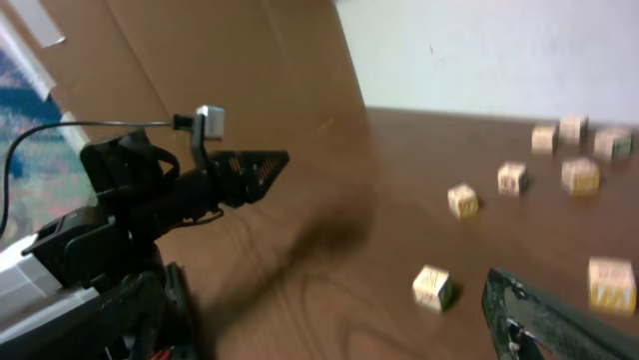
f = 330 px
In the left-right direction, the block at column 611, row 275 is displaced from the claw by 27cm to the right.
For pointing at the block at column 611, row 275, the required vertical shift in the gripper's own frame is down.
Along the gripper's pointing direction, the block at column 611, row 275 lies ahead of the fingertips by 16cm.
